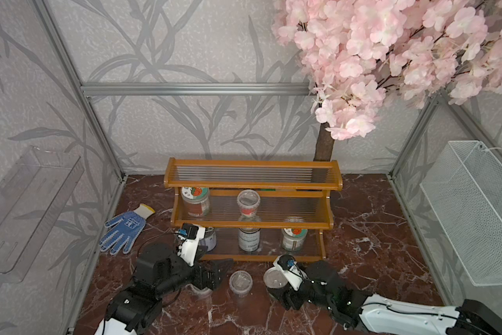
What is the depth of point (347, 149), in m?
1.193
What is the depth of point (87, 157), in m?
1.041
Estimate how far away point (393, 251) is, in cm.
99.4
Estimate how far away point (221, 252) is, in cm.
100.6
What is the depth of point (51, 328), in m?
0.848
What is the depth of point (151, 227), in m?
1.065
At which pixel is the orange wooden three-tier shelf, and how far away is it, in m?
(248, 210), 0.873 m
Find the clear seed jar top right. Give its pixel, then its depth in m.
(241, 282), 0.865 m
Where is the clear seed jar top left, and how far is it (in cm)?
(192, 295), 89.8 cm
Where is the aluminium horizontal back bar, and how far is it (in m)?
(92, 89), 0.950 m
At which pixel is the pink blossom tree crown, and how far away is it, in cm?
(353, 57), 51.6 cm
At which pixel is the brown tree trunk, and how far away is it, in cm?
(324, 147), 90.3 cm
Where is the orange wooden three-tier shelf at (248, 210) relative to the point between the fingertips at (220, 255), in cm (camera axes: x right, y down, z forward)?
7.6, -11.0, 12.8
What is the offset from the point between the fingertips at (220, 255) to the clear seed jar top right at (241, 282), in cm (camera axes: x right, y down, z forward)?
5.3, 10.5, 12.0
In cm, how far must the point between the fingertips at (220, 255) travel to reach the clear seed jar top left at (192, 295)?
23.9
